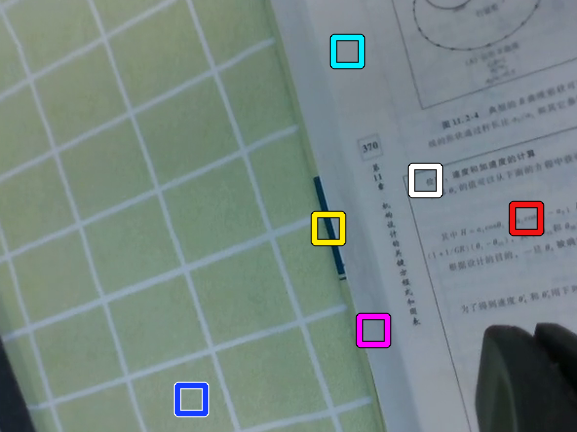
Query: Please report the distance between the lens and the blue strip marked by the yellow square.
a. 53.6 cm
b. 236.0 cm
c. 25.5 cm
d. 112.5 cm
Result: c
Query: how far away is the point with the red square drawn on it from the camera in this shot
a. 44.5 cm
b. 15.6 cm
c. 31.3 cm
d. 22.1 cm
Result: d
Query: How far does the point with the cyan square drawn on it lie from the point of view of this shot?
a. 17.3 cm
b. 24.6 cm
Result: b
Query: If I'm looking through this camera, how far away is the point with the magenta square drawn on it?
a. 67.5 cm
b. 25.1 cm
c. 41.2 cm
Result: b
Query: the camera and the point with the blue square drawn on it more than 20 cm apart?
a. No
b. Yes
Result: b
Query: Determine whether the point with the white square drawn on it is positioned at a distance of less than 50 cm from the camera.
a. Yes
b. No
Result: a
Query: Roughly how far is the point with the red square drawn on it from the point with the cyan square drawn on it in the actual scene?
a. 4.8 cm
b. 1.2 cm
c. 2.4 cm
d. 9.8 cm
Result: d
